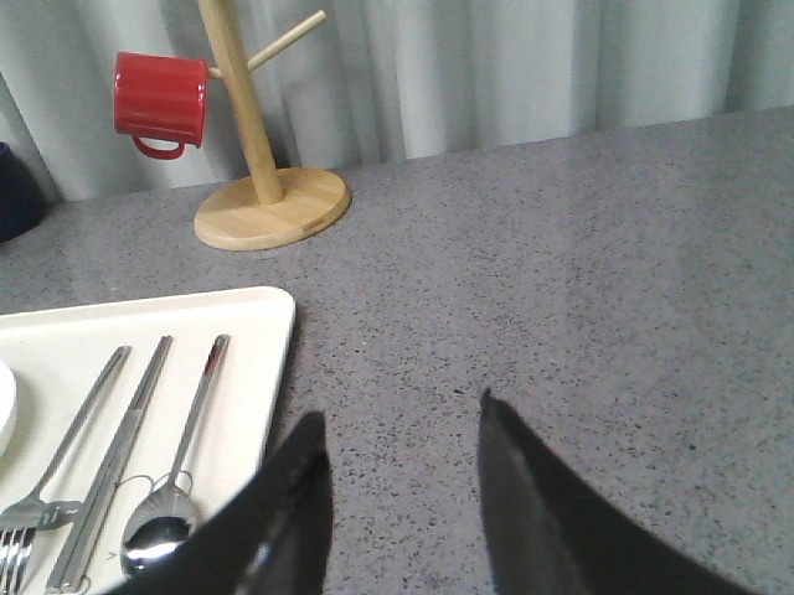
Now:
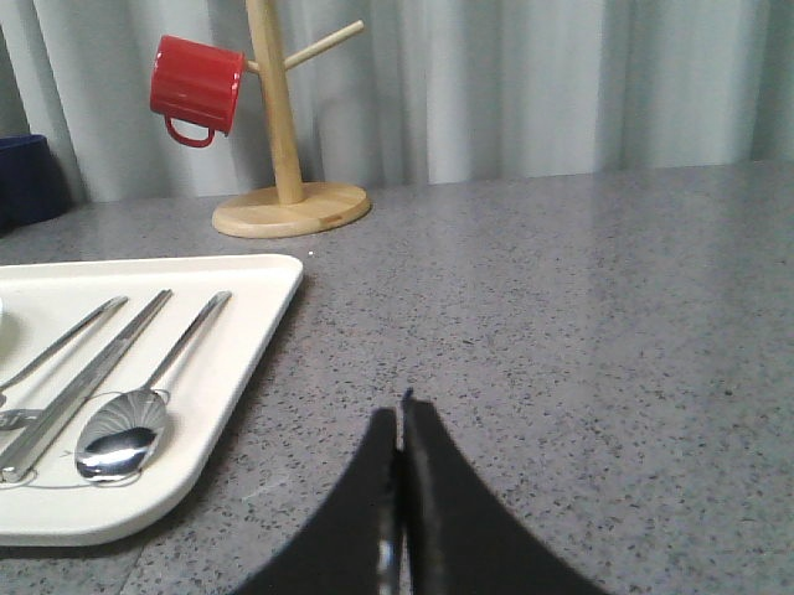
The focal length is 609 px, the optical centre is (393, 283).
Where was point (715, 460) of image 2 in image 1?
[678, 530]
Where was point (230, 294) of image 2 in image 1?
[228, 338]
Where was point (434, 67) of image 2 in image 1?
[403, 43]
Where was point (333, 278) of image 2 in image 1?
[324, 307]
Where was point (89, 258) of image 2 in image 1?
[81, 288]
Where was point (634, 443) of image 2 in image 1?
hidden
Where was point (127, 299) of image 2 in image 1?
[130, 349]
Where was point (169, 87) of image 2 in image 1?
[133, 108]
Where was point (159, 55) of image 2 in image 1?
[118, 76]
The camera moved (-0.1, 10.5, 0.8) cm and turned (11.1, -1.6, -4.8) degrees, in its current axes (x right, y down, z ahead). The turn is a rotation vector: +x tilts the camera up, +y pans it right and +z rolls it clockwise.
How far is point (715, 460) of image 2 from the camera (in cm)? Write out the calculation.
In image 1: (678, 530)
Lens distortion: small
Without the rotation = (678, 530) rotated by (-11.1, 1.6, 4.8) degrees = (703, 714)
Shift in y = 714 - 460 = 254 px
Pixels from centre = 714 - 283 = 431 px
Depth = (focal length · move down - pixels from centre · move ahead) / shift = (609 · 10.5 - 431 · 0.8) / 254 = (6394.5 - 344.8) / 254 = 6049.7 / 254 = 23.8 cm
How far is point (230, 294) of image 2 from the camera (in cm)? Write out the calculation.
In image 1: (228, 338)
Lens distortion: small
Without the rotation = (228, 338) rotated by (-11.1, 1.6, 4.8) degrees = (232, 446)
Shift in y = 446 - 294 = 152 px
Pixels from centre = 446 - 283 = 163 px
Depth = (focal length · move down - pixels from centre · move ahead) / shift = (609 · 10.5 - 163 · 0.8) / 152 = (6394.5 - 130.4) / 152 = 6264.1 / 152 = 41.2 cm
